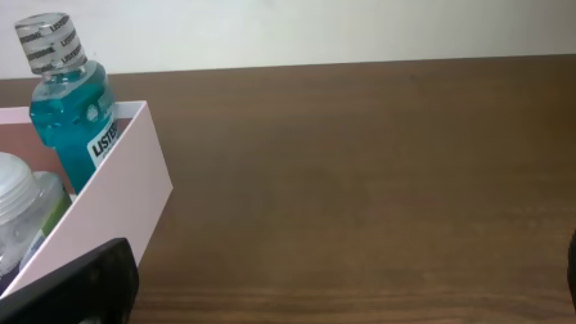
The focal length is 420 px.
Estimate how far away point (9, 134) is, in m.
0.35
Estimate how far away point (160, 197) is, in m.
0.36
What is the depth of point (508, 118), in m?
0.47
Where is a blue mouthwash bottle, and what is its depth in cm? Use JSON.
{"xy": [72, 100], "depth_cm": 26.8}
